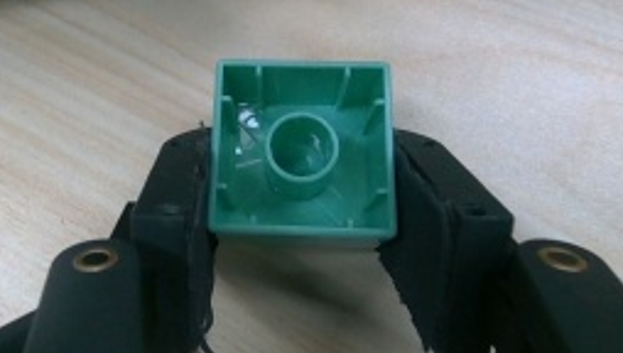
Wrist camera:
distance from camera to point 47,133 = 115 mm
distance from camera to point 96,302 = 59 mm
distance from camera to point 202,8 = 125 mm
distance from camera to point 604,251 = 116 mm
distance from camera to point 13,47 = 120 mm
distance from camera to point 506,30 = 127 mm
